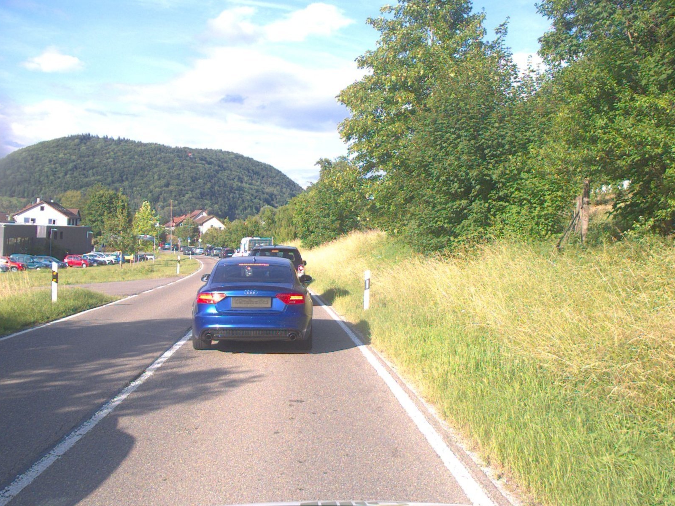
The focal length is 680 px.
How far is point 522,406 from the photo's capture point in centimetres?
605

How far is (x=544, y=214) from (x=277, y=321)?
14822mm

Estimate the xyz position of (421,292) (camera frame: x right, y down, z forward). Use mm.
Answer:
(2167, 978, 17651)

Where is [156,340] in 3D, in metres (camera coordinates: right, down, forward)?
(-3.03, 1.40, 11.35)

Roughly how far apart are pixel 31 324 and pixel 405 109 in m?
20.9

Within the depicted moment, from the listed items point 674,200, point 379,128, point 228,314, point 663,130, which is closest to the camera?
point 228,314

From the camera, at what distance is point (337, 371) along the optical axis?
8632 millimetres

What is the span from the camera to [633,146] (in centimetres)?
1241

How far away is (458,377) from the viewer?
7344 millimetres

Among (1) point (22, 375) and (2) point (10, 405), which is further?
(1) point (22, 375)

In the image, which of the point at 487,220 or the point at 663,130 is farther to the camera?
the point at 487,220

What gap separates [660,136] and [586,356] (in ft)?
15.6

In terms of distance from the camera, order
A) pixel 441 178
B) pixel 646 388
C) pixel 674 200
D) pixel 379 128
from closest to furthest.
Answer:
pixel 646 388
pixel 674 200
pixel 441 178
pixel 379 128

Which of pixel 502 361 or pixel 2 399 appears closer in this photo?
pixel 2 399

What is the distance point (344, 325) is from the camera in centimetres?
1415

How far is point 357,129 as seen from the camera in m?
29.7

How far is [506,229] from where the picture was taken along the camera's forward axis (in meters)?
22.7

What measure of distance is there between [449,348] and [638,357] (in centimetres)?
270

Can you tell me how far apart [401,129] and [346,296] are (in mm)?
12981

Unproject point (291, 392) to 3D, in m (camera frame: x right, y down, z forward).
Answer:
(-0.51, 1.49, 7.60)

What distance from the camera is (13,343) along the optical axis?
34.9ft

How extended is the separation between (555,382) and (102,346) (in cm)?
699

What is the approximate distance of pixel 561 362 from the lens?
7014 mm
